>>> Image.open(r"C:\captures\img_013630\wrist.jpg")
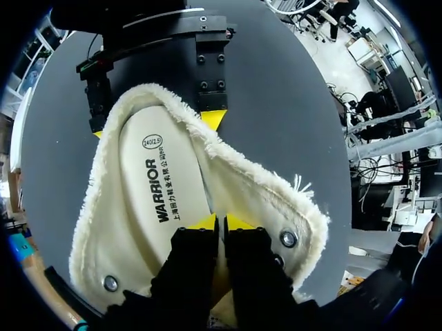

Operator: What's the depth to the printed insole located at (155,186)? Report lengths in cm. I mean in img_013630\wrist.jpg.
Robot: Approx. 10.5 centimetres.
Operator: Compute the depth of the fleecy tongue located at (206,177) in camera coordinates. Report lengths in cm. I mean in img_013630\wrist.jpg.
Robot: Approx. 11.1 centimetres.
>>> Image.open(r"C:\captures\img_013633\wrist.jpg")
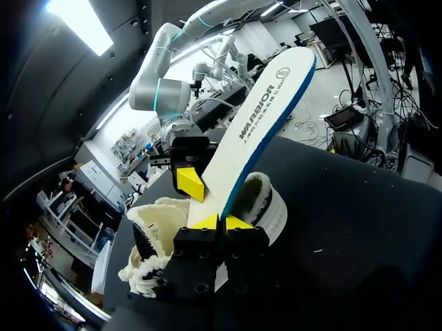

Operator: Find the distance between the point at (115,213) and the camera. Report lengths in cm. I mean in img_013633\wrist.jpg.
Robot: Approx. 271.0 centimetres.
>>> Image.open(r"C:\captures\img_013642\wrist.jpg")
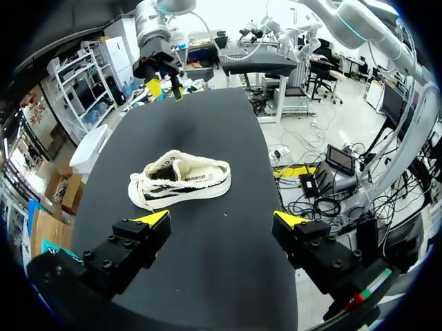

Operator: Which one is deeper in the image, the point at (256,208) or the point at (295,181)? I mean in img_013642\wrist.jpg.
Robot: The point at (295,181).
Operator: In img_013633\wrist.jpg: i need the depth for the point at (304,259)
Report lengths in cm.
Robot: Approx. 9.7 centimetres.
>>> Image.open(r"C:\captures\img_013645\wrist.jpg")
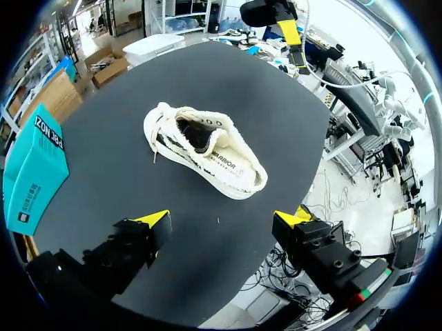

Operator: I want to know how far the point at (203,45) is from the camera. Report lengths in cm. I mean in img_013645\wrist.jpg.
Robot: Approx. 53.0 centimetres.
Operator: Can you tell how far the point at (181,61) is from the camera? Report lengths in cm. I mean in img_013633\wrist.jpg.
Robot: Approx. 378.0 centimetres.
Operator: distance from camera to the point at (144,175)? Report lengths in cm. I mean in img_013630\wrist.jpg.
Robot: Approx. 10.3 centimetres.
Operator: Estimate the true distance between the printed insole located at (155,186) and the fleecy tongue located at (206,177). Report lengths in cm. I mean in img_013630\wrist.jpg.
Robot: Approx. 4.1 centimetres.
